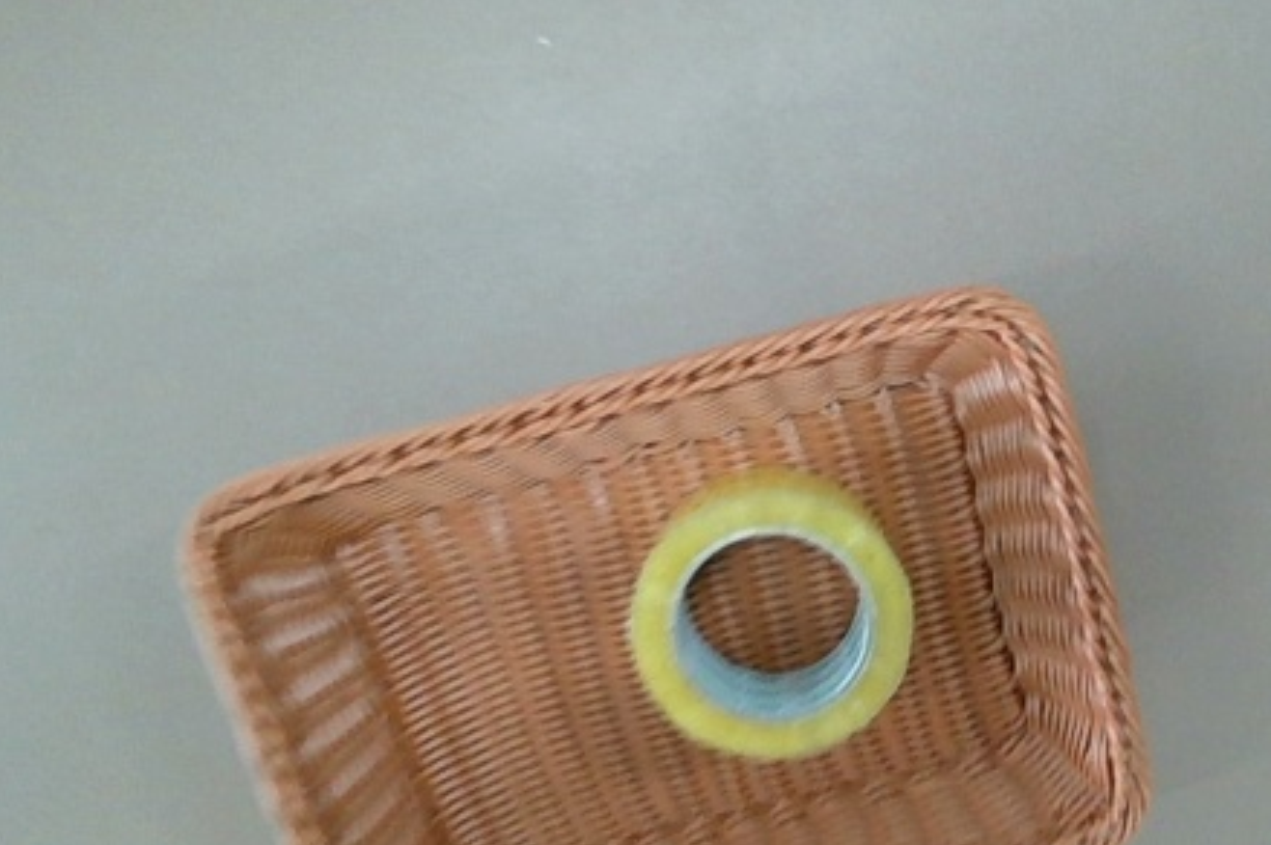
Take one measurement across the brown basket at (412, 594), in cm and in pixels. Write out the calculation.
Actual span: about 33.8 cm
Edges: (261, 775), (1101, 556)
Span in pixels = sqrt((1101 - 261)^2 + (775 - 556)^2) = 868 px
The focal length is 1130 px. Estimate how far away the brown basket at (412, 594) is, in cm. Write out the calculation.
Depth = focal length * actual span / span in pixels = 1130 * 33.8 / 868 = 44.0 cm
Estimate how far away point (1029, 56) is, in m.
0.45
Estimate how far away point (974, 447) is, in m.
0.48
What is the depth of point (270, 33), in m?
0.44
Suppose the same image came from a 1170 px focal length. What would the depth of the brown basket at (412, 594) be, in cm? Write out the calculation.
Depth = focal length * actual span / span in pixels = 1170 * 33.8 / 868 = 45.6 cm
